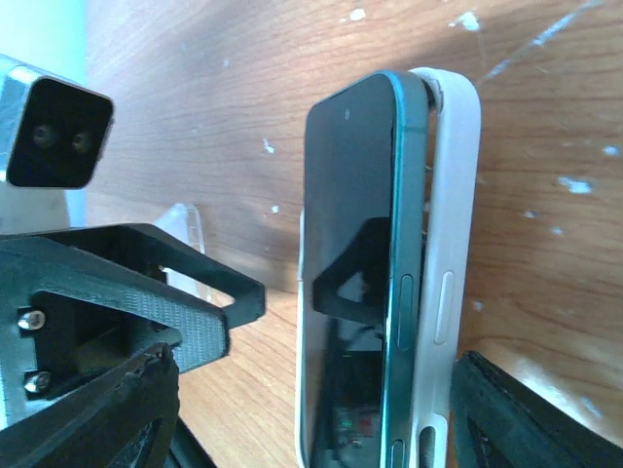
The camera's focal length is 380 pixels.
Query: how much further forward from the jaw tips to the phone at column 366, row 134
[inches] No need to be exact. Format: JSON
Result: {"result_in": 1}
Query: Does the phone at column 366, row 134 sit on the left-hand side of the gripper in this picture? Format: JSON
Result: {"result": false}
